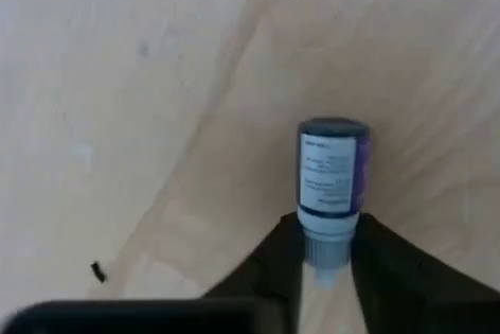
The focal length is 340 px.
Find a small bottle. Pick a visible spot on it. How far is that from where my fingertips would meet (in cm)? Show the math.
Where the fingertips would meet: at (322, 222), depth ≈ 11.0 cm
Small bottle: at (332, 137), depth ≈ 8.6 cm
Ahead = object depth - fingertip depth = 8.6 - 11.0 = -2.4 cm
Right of the fingertips ≈ 0.0 cm
Down from the fingertips ≈ -2.5 cm
Total distance = √(ahead² + right² + down²) = √((-2.4)² + 0.0² + (-2.5)²) = 3.5 cm
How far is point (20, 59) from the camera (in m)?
0.107
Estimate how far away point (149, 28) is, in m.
0.101
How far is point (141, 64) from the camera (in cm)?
10.4
